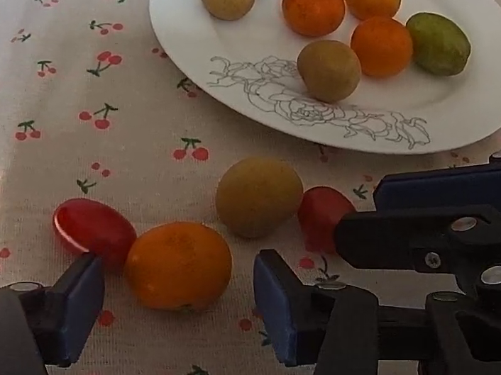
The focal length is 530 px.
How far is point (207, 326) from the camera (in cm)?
16.6
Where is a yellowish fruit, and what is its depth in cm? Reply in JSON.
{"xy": [260, 191], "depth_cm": 17.7}
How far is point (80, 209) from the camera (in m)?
0.18
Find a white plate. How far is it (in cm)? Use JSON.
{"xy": [244, 63], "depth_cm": 24.2}
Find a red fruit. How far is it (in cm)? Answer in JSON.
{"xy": [323, 207], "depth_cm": 17.9}
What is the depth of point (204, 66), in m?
0.23
